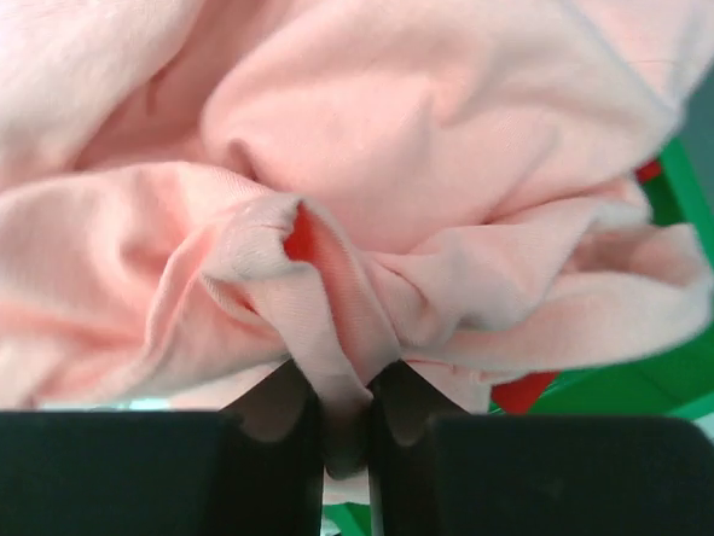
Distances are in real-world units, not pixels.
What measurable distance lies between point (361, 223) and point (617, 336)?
80 millimetres

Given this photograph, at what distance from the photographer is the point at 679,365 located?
279 millimetres

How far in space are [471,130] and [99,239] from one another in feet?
0.340

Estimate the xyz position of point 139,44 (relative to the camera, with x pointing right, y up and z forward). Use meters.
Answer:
(-0.057, 0.059, 0.123)

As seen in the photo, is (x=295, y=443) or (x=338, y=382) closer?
(x=295, y=443)

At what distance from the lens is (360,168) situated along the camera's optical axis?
12.5 centimetres

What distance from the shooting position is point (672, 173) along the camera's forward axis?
0.227 m

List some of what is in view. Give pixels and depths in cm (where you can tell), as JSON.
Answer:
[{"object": "salmon-pink t-shirt", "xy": [424, 155], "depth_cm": 13.0}, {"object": "red t-shirt", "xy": [301, 232]}, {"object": "green tray", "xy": [678, 373], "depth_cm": 27.7}]

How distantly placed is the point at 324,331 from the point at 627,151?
0.104 m

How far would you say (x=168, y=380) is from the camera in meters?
0.112

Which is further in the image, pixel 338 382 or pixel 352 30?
pixel 352 30

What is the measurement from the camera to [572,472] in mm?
31

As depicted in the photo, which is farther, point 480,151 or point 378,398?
point 480,151

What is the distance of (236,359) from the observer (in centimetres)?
11.0

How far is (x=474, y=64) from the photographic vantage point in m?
0.125

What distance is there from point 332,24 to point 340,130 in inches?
1.04

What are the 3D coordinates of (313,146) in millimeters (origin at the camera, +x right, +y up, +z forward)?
(-12, 32, 126)

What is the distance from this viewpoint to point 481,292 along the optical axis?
0.115 meters
